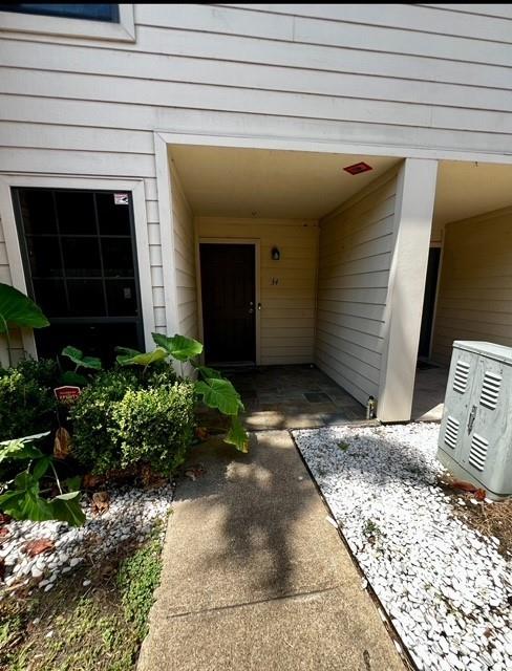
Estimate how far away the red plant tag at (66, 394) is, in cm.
208.8
